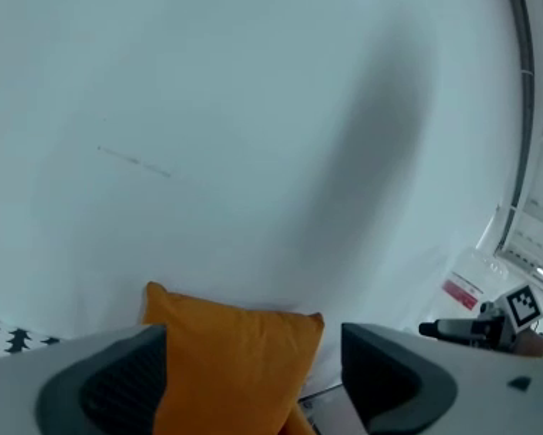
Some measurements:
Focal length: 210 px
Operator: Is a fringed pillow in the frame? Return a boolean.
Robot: False
